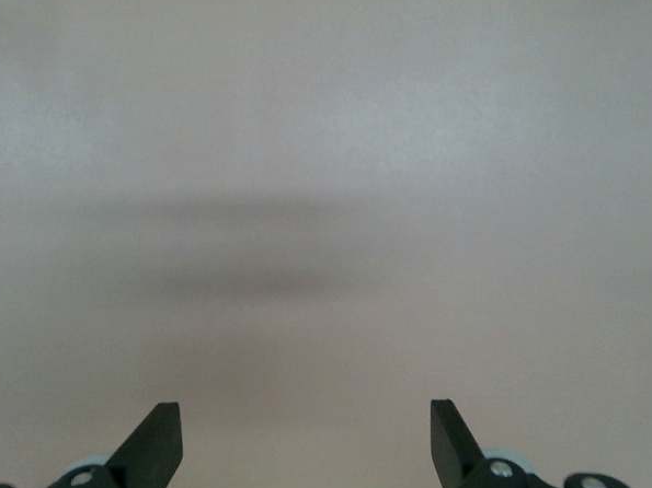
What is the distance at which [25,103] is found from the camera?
0.559 m

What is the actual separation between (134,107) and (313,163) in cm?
24.4

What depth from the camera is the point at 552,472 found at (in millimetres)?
619

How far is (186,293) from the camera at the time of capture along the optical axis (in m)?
0.595

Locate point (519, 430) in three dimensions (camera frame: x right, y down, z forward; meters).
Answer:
(0.286, 0.276, 0.610)

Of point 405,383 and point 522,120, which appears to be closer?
point 522,120

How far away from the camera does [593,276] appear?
0.565 metres

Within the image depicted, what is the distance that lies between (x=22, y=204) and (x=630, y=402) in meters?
0.901

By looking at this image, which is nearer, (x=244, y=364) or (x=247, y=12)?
(x=247, y=12)

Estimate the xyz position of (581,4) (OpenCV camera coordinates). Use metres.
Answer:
(0.310, -0.291, 0.508)

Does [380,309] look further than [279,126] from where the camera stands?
Yes

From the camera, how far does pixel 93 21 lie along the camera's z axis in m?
0.539

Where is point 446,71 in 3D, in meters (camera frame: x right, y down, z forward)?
(0.151, -0.216, 0.529)

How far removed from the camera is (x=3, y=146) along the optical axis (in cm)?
57.0

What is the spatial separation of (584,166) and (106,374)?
72.4 cm

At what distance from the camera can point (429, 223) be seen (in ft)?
1.850

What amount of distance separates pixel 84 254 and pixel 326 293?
339 millimetres

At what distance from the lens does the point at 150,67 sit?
1.788 feet

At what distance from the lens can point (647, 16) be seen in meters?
0.506

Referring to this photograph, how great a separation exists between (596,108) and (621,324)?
29.6 centimetres

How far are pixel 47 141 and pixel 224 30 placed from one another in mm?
277
